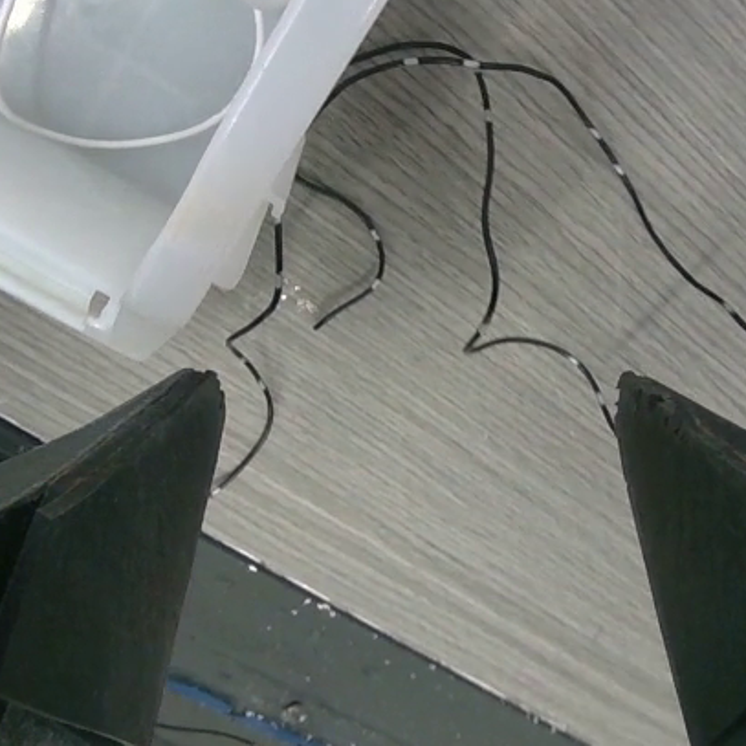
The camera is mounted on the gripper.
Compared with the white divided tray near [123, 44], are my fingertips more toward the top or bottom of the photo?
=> bottom
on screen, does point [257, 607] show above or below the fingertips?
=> below
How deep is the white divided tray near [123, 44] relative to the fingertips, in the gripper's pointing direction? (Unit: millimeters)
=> 71
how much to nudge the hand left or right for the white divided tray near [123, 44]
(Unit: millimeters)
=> left by 67
